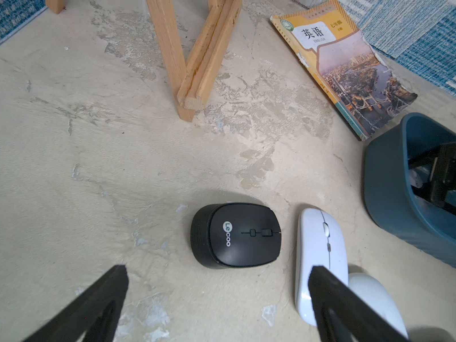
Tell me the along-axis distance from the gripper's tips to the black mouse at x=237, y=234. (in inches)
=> approx. 2.7 in
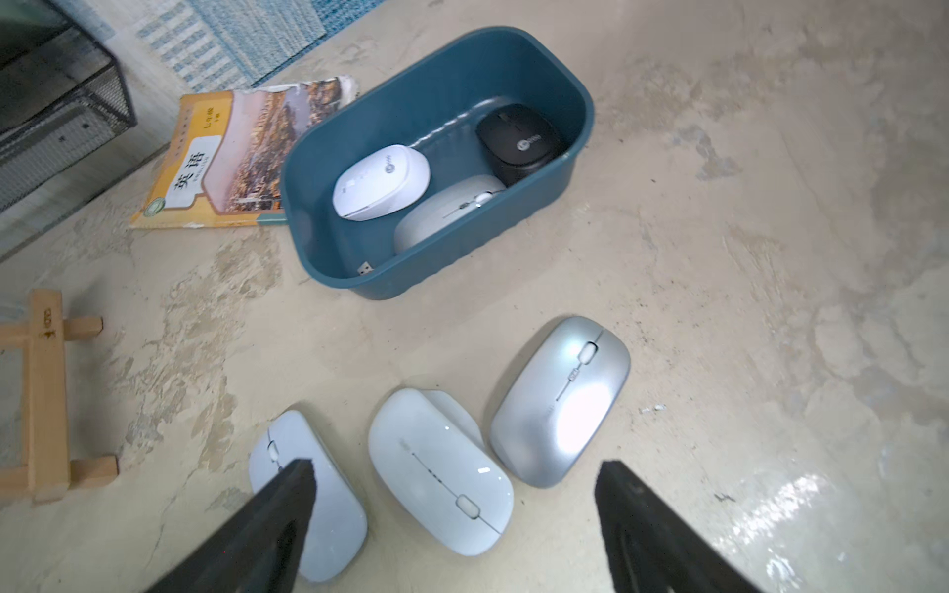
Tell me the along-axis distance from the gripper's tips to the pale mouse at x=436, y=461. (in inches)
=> approx. 3.0 in
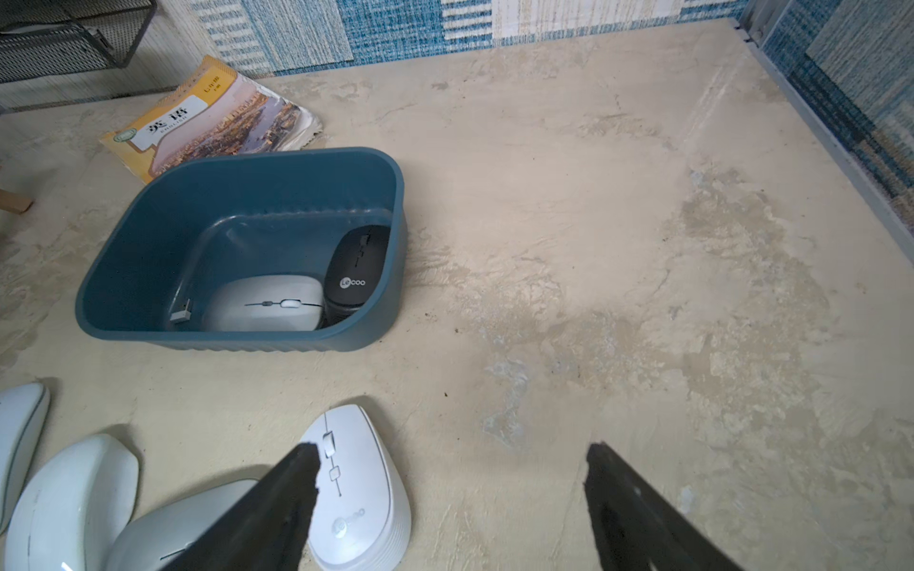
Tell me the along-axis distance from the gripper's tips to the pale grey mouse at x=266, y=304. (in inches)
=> approx. 6.5 in
